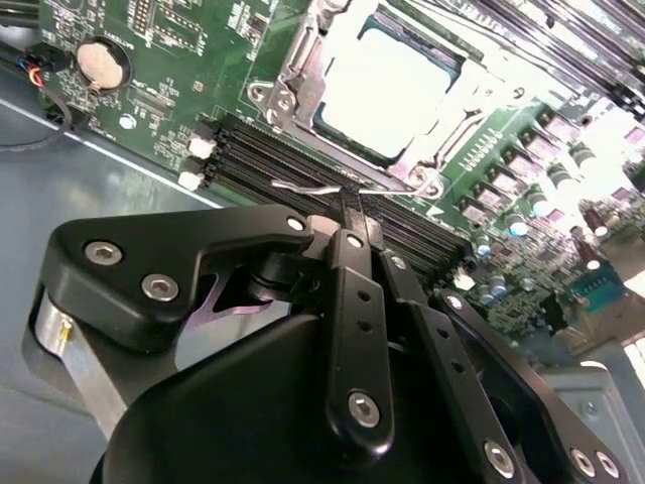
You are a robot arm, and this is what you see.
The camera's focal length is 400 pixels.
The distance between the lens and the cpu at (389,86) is 6.3 inches.
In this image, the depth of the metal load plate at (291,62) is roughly 6.3 inches.
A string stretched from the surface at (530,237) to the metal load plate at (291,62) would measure 5.7 inches.
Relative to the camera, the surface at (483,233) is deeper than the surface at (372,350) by 5.2 inches.
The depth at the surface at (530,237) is 8.1 inches.
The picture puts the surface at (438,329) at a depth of 3.7 inches.
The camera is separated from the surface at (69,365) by 2.8 inches.
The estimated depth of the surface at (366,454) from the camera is 2.3 inches.
